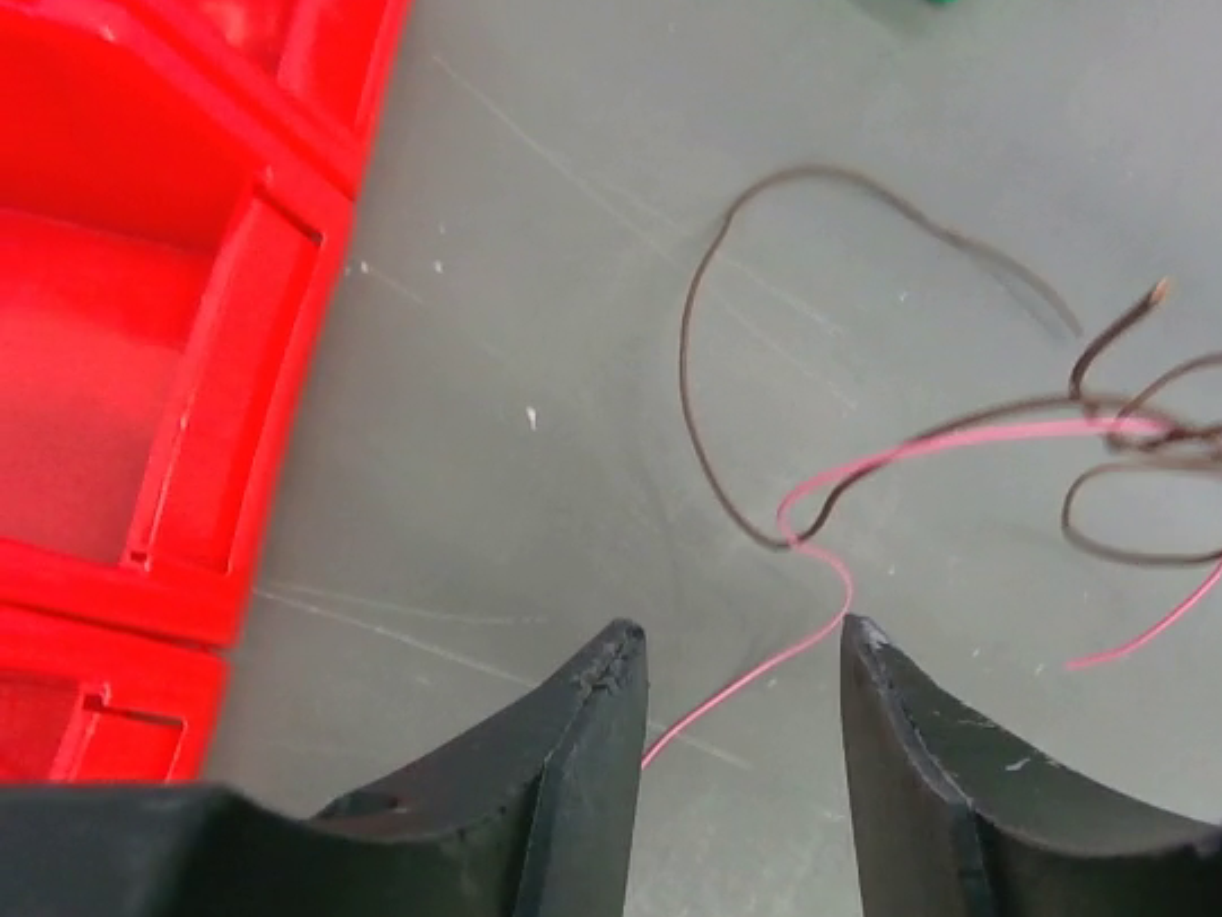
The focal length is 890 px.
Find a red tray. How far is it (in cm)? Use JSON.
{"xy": [172, 245], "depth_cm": 24.0}
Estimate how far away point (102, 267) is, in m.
0.234
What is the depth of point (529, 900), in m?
0.072
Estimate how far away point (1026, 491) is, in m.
0.308
